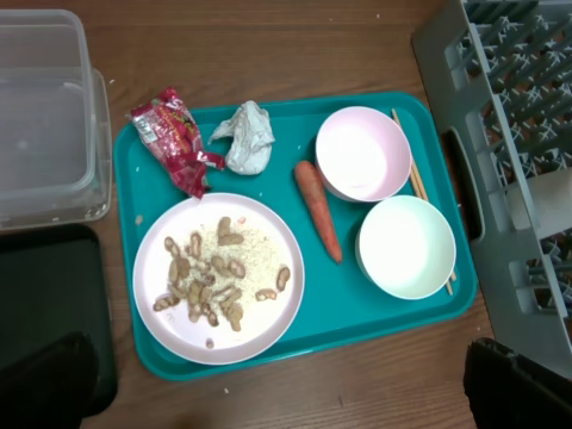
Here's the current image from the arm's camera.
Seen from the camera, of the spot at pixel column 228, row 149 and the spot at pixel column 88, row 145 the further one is the spot at pixel column 228, row 149.
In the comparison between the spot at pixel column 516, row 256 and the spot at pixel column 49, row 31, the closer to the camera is the spot at pixel column 49, row 31.
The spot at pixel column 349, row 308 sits 46.4cm from the camera.
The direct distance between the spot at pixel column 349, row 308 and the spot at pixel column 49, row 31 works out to 43.9cm.
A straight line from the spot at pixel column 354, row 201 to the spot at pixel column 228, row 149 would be 17.2cm long.
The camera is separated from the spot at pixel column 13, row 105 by 44.1cm.
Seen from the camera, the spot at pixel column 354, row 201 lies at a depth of 49.4cm.
